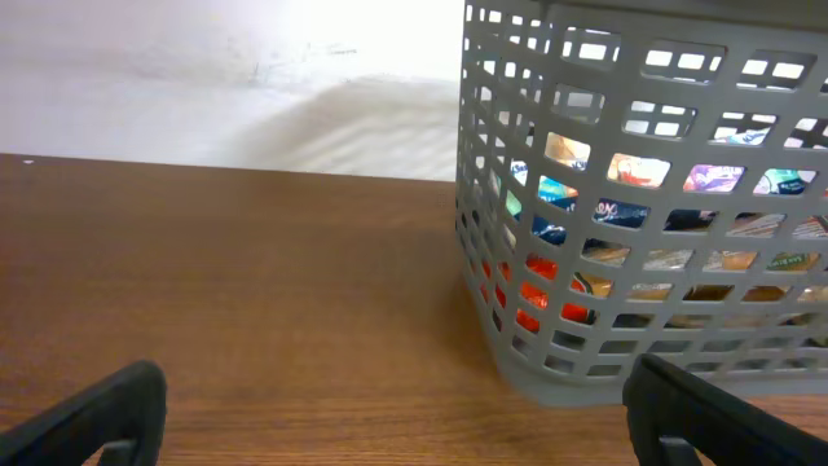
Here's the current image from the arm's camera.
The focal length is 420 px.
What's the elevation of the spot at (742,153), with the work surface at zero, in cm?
20.2 cm
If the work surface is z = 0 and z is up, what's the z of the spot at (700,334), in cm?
8.8 cm
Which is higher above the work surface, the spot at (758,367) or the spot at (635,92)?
the spot at (635,92)
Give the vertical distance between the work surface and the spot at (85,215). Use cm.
0.0 cm
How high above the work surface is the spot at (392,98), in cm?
11.4 cm
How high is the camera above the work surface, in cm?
24.7 cm
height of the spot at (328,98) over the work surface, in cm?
10.7 cm
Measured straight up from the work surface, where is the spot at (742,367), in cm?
4.6 cm
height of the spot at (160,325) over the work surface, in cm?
0.0 cm
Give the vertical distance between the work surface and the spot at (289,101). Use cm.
9.9 cm
